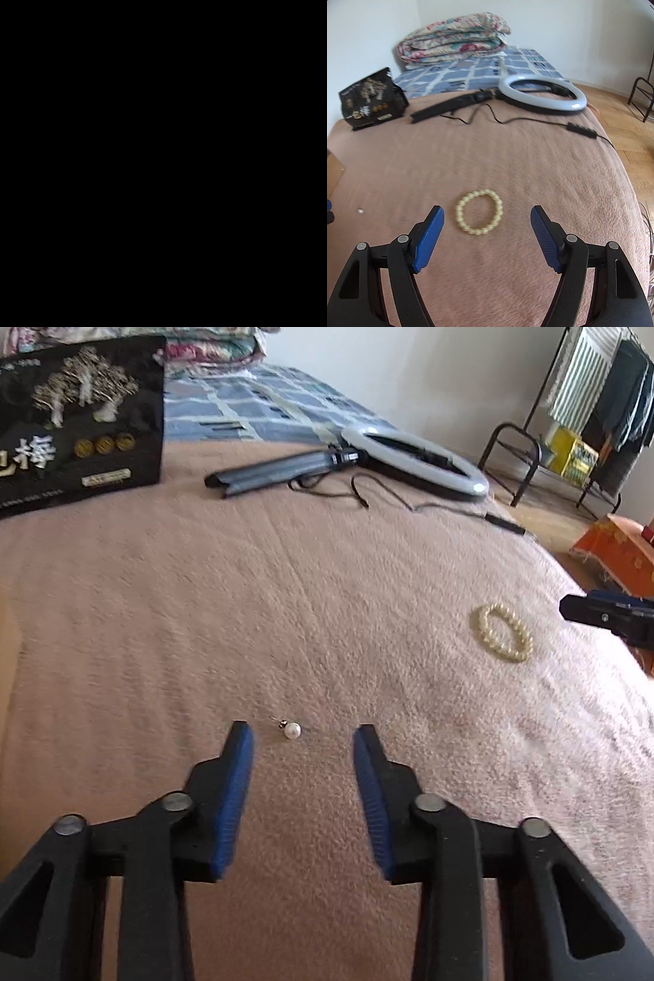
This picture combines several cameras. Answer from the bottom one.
how far away is the black snack bag at (51, 428) from the camera in this shot
Measure in centimeters. Spell it out.
Answer: Twenty centimetres
how far away is the pink blanket at (181, 600) from the camera in this shot
Measure in centimeters. Spell it out.
Answer: Twenty-two centimetres
how far away is point (560, 459) from the camera in this shot
Measure in centimeters. Spell it out.
Answer: One hundred fifty-six centimetres
how far away is the tiny pearl earring at (291, 730) from the camera in this shot
Measure in centimeters. Spell it out.
Answer: Eighteen centimetres
